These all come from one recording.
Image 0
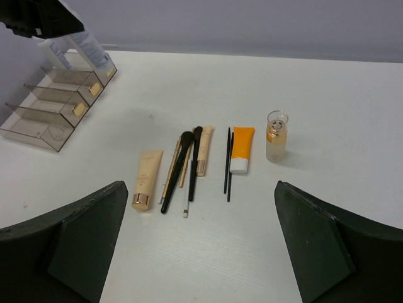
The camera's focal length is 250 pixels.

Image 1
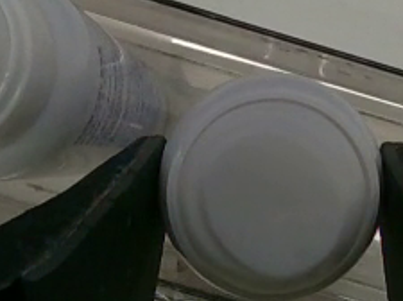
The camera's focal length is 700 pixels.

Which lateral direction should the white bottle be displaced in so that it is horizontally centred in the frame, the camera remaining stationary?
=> left
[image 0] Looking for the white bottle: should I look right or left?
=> left
